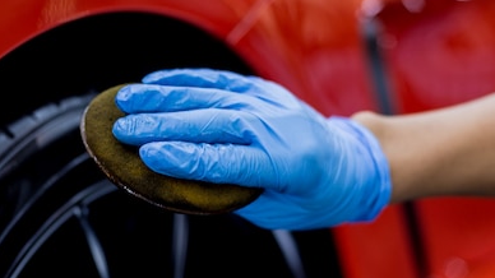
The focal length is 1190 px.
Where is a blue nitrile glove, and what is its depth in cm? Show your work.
Pixel: (255, 146)
Opposite edges: (118, 95), (388, 194)
Size in the image = √((388 - 118)² + (194 - 95)²) = 288 px
True size ≈ 20.9 cm
Distance = focal length · true size / size in the image = 1190 · 20.9 / 288 = 86.4 cm
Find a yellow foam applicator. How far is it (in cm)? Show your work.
Pixel: (144, 176)
Opposite edges: (81, 124), (226, 212)
Size in the image = √((226 - 81)² + (212 - 124)²) = 170 px
True size ≈ 11.3 cm
Distance = focal length · true size / size in the image = 1190 · 11.3 / 170 = 79.1 cm
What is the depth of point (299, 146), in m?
0.88
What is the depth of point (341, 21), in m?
1.04
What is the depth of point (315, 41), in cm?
100.4
